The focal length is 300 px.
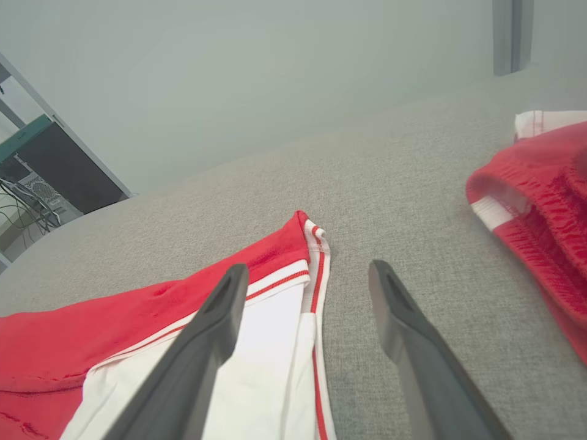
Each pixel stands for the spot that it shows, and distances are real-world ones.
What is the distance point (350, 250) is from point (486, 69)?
0.526 meters

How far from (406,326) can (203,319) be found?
0.053 m

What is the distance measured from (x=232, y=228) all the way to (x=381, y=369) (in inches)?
7.39

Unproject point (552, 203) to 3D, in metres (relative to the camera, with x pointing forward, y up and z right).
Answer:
(0.135, 0.008, 0.121)

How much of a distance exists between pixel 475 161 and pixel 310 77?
0.437m

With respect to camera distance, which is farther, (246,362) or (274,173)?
(274,173)

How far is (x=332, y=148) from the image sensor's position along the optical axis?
32.2 cm

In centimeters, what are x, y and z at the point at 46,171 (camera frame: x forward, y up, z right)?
(107.9, 17.4, -88.2)

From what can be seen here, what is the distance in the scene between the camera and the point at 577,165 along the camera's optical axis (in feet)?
0.438

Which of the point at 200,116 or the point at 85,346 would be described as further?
the point at 200,116

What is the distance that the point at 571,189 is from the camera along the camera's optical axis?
0.134 m

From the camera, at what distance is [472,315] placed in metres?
0.142

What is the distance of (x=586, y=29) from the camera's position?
1.473 ft

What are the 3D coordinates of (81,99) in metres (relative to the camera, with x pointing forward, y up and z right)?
(0.640, 0.257, -0.450)

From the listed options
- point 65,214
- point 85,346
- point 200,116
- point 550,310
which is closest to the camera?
point 550,310

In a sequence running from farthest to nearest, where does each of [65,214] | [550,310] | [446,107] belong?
[65,214]
[446,107]
[550,310]

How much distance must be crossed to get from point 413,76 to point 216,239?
483mm

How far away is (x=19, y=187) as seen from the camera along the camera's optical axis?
1.055 meters

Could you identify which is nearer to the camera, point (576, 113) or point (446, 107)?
point (576, 113)

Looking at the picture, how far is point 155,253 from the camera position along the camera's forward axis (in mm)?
319

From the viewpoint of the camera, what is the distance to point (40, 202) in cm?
110.6

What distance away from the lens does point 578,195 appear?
131mm

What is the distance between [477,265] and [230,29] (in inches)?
22.10
